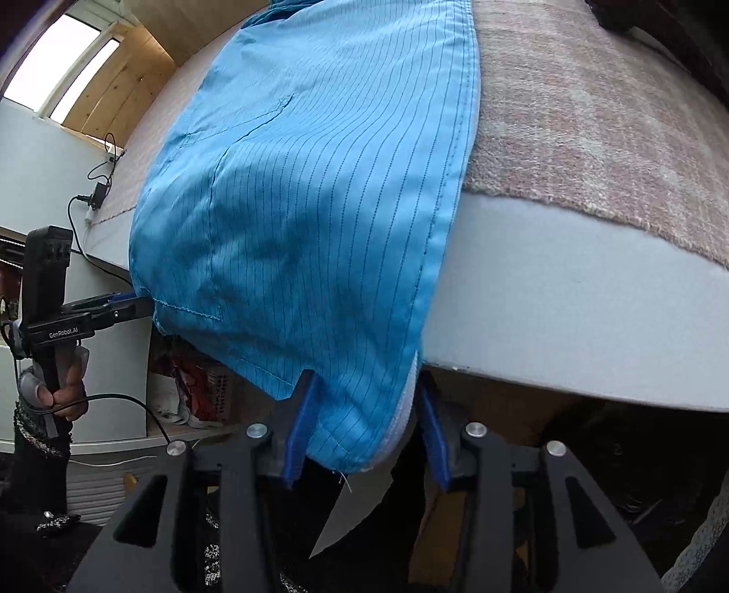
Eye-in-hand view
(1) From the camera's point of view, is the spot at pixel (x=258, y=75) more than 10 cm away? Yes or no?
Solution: Yes
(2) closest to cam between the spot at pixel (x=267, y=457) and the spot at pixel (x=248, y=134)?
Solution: spot at pixel (x=267, y=457)
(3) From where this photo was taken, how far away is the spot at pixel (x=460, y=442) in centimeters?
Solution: 7.2
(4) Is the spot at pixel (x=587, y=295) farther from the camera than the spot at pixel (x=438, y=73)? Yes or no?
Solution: No
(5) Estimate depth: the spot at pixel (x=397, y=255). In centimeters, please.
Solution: 8.3
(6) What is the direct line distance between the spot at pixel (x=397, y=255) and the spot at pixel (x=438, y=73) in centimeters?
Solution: 9.9
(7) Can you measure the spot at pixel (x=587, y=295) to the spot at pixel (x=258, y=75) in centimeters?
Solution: 26.4
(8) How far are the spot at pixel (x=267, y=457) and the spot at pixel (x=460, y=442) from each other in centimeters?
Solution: 5.6
